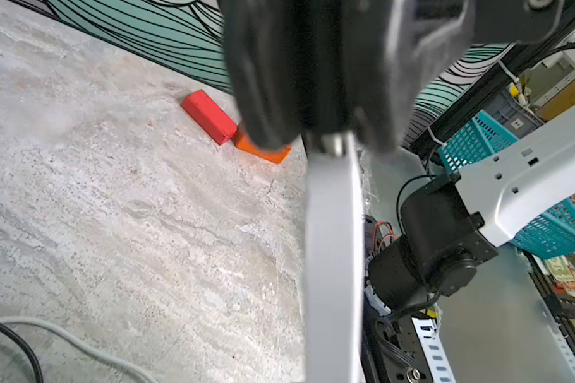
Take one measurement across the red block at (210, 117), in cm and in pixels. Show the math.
Actual size ~ 6.3 cm
Opposite edges: (188, 95), (231, 138)
Size in the image = sqrt((231 - 188)**2 + (138 - 95)**2) = 61 px
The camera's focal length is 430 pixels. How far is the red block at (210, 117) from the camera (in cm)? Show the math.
Depth = focal length * actual size / size in the image = 430 * 6.3 / 61 = 44.4 cm
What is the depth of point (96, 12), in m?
0.491
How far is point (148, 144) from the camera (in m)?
0.399
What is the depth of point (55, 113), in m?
0.357
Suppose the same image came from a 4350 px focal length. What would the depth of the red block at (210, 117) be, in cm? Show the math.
Depth = focal length * actual size / size in the image = 4350 * 6.3 / 61 = 449.3 cm
